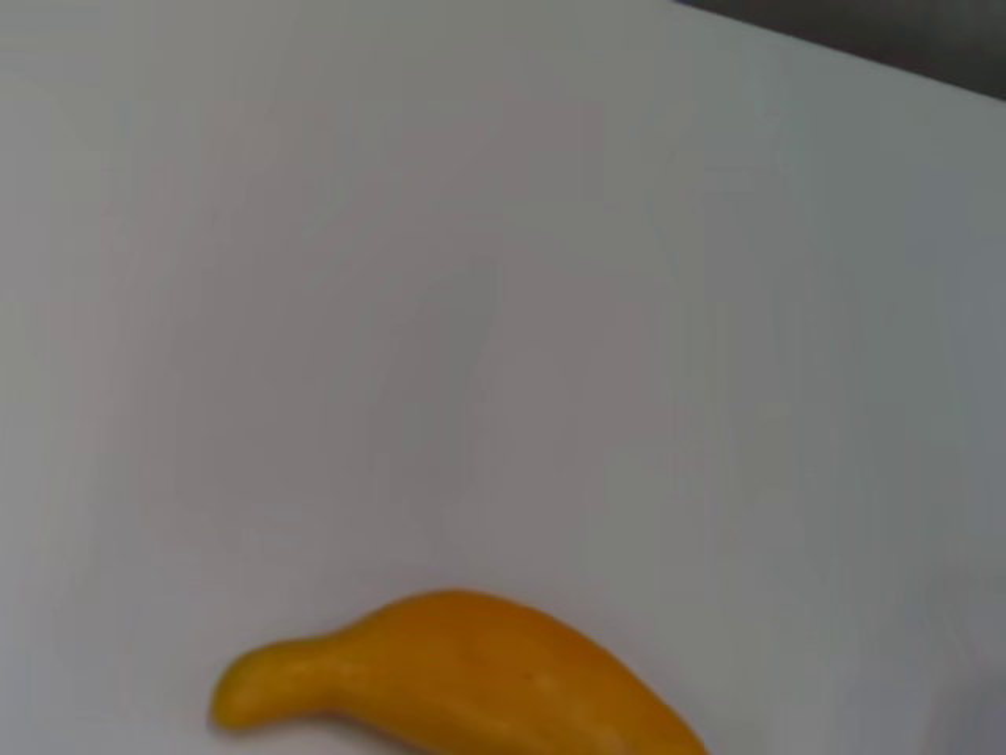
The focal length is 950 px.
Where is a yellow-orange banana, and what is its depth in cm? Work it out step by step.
Location: (458, 678)
Edges: (225, 672), (631, 672)
Apparent size = 631 - 225 = 406 px
True size: about 8.8 cm
Distance from the camera = focal length * true size / apparent size = 950 * 8.8 / 406 = 20.6 cm
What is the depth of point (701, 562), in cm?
26.3
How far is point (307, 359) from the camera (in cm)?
26.5
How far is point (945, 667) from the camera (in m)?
0.27
